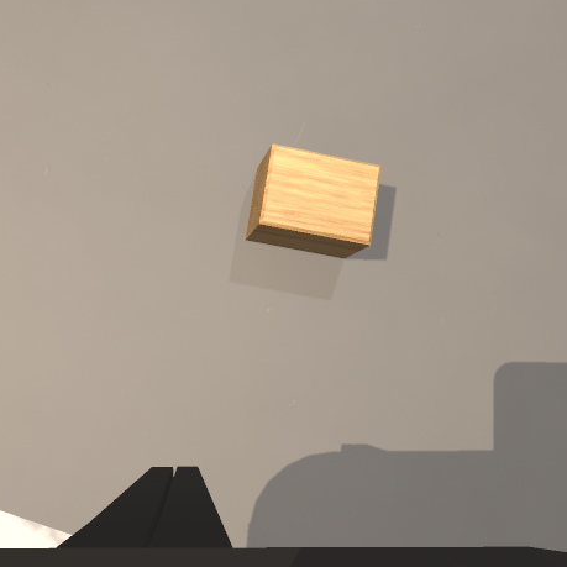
How far the fingers are from the block @ (313, 201)? No need to be exact. -> Right now, the block @ (313, 201) is 0.15 meters from the gripper tips.
Lining up with the spot at pixel (528, 63) — what's the left/right and up/down move for the gripper? No need to be exact. -> To point right at the spot at pixel (528, 63), I need to shift 0.13 meters to the right and 0.09 meters up.
Operator question: is the spot at pixel (498, 402) on the right of the gripper? -> Yes.
Is the spot at pixel (528, 63) still farther away than 0.14 meters along the line the tool tip is pointing? -> Yes.
